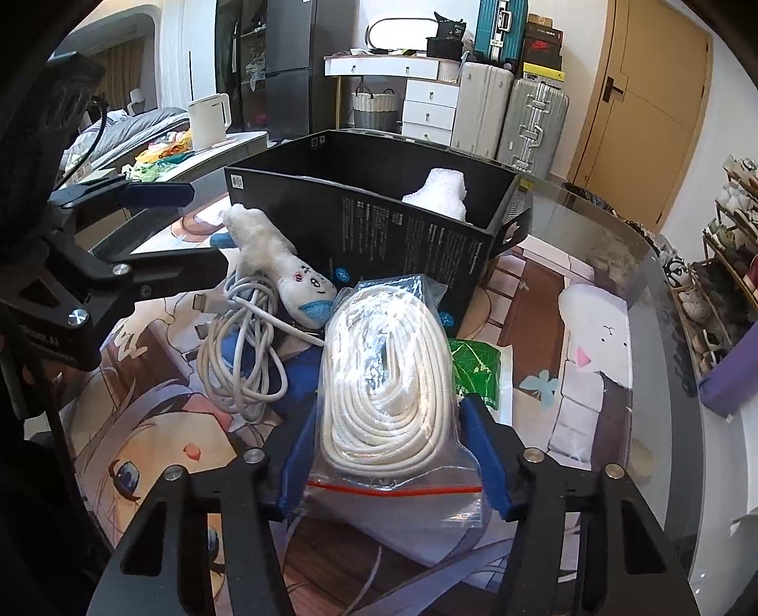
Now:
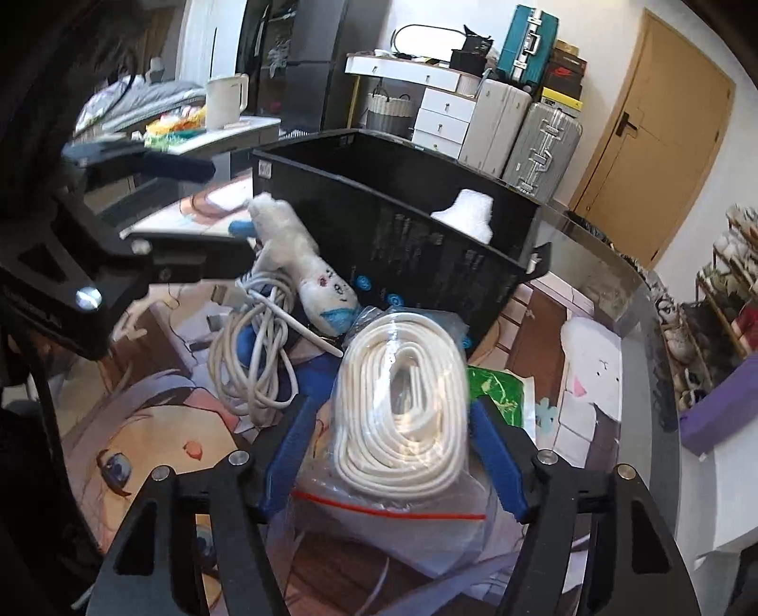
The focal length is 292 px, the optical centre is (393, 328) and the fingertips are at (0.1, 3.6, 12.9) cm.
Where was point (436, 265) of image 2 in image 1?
[402, 246]
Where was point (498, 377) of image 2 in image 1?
[472, 346]
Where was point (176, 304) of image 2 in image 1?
[172, 319]
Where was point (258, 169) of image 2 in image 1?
[231, 182]
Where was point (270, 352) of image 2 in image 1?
[258, 352]
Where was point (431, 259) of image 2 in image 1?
[400, 241]
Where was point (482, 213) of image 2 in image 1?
[453, 190]
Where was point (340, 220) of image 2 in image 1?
[315, 218]
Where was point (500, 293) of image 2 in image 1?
[471, 264]
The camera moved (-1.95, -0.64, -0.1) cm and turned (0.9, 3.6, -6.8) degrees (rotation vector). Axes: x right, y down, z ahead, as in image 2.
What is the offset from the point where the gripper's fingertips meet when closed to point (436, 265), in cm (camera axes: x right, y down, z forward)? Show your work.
Same point in image 1: (402, 246)
Lens distortion: small
Corrected for the turn = (402, 246) rotated by (-0.9, -3.6, 6.8) degrees = (393, 252)
Parallax in x = 393 - 436 = -43 px
Pixels from centre = 393 - 393 = 0 px
Depth = (focal length · move right - pixels from centre · move ahead) / parallax = (292 · (-1.95) - 0 · (-0.1)) / (-43) = (-569.4 - 0) / (-43) = -569.4 / (-43) = 13.2 cm
Right of the camera = (x - centre x) · depth / focal length = (436 - 393) · 13.2 / 292 = 1.9 cm
Down from the camera = (y - centre y) · depth / focal length = (265 - 328) · 13.2 / 292 = -2.8 cm
Offset = (right, down, depth) - fingertips = (1.9, -2.8, 13.2) - (0.1, 3.6, 12.9) = (1.8, -6.4, 0.3) cm
Between the fingers? no
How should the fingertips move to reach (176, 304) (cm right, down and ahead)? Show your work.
Same point in image 1: (172, 319)
Lens distortion: too large to triangulate
Depth by eye ≈ 14.9 cm
Right of the camera ≈ -13.9 cm
Down from the camera ≈ -1.5 cm
Offset = (right, down, depth) - fingertips = (-13.9, -1.5, 14.9) - (0.1, 3.6, 12.9) = (-14.0, -5.1, 2.0) cm
Between the fingers? no
